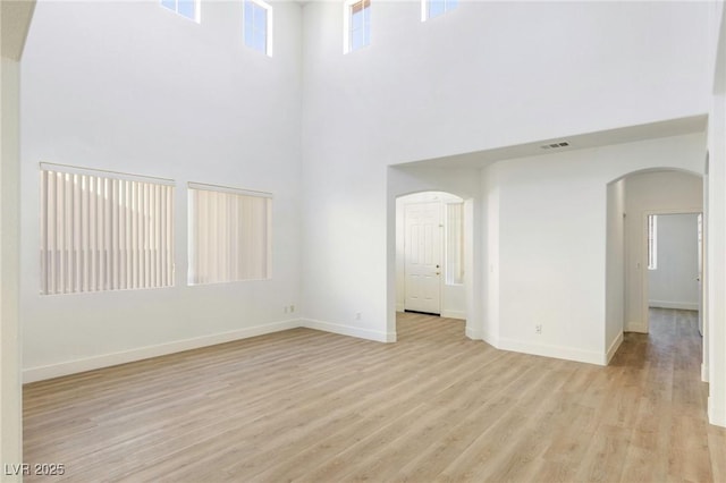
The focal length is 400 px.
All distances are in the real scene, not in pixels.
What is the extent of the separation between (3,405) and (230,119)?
5.34 metres

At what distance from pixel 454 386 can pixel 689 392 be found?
2326 mm

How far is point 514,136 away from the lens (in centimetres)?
484

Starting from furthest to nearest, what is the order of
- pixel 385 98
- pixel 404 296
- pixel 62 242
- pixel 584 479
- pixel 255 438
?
pixel 404 296 → pixel 385 98 → pixel 62 242 → pixel 255 438 → pixel 584 479

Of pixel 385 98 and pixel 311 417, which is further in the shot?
pixel 385 98

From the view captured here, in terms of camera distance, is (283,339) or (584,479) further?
(283,339)

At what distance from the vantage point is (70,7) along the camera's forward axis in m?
4.56

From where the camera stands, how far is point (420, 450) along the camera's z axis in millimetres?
2883

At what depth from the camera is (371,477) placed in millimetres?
2539

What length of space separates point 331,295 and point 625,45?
5.19m

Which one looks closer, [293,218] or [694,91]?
[694,91]

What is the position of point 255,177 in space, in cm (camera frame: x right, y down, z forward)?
(-176, -105, 658)

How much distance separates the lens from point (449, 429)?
10.6 ft

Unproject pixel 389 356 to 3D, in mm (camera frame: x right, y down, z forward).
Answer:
(358, 1545, 5371)

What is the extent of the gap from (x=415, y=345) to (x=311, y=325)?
2.09 metres

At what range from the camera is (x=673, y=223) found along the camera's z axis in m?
9.64

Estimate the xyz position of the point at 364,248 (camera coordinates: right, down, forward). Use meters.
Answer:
(0.03, 0.12, 6.46)

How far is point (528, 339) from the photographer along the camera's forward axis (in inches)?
216

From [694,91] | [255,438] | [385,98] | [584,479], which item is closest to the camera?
[584,479]

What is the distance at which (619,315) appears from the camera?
6117 millimetres

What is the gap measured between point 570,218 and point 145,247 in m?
5.51

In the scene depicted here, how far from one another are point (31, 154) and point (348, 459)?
14.7 feet

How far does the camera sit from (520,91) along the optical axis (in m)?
4.81
